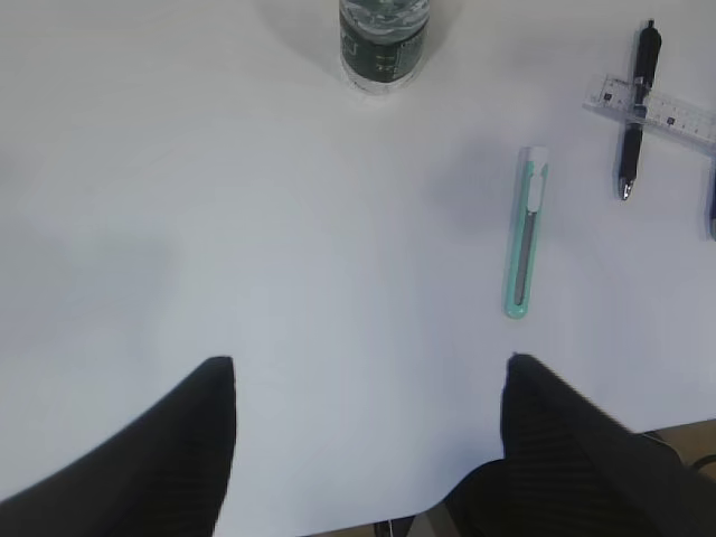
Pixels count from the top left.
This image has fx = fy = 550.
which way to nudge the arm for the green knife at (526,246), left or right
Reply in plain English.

Right, as far as I can tell.

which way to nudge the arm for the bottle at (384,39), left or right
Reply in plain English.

Right, as far as I can tell.

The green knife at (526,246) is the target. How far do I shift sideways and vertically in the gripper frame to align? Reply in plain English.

You'd move 4.7 inches right and 2.7 inches down.

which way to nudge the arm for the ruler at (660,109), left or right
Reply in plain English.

Right, as far as I can tell.

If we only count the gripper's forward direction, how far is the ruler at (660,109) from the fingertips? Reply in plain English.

That'd be 13.3 inches.

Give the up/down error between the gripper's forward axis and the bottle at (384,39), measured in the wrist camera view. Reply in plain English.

A correction of 2.8 inches up.

